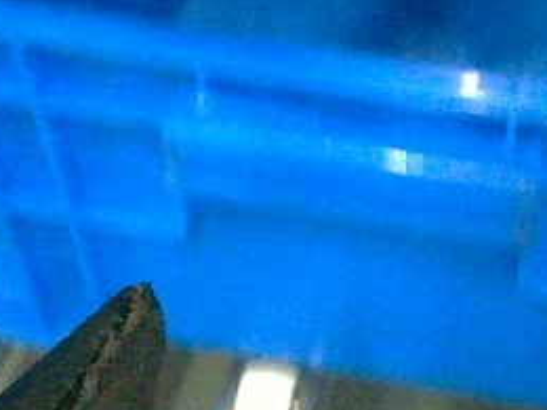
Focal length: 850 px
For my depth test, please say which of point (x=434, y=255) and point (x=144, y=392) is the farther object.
Of point (x=434, y=255) and point (x=144, y=392), the more distant from the viewpoint is point (x=434, y=255).
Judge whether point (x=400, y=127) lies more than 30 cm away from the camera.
no
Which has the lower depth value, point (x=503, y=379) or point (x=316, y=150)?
Between point (x=316, y=150) and point (x=503, y=379), the nearer to the camera turns out to be point (x=316, y=150).
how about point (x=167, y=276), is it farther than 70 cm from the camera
no
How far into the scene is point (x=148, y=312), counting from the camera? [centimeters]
The camera's distance to point (x=148, y=312) comes out to 9.9 cm.
